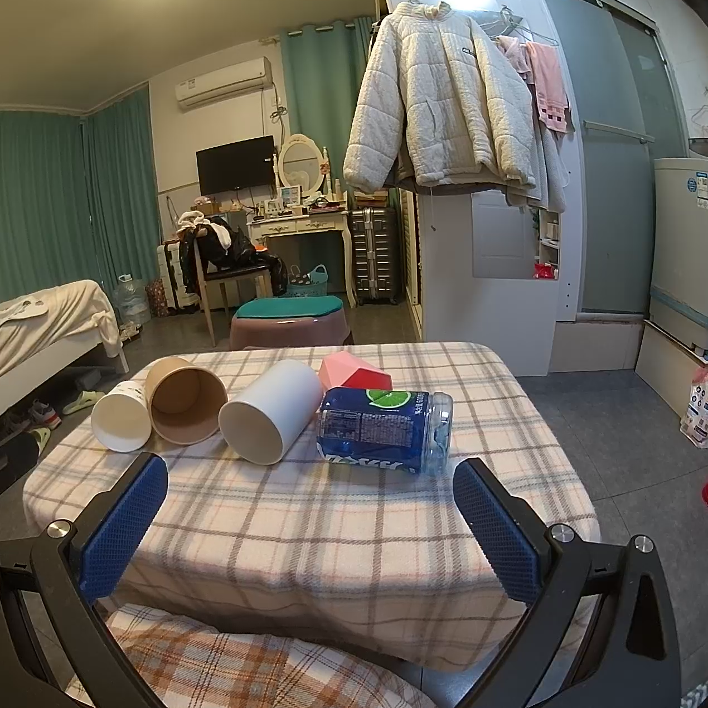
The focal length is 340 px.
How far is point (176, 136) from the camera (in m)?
2.604
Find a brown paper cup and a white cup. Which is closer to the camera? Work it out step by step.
Brown paper cup: pixel (187, 397), depth ≈ 41.0 cm
White cup: pixel (263, 420), depth ≈ 29.0 cm
Comparison: 29.0 < 41.0
Closer: white cup
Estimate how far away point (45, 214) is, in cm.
240.2
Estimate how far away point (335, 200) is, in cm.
245.1
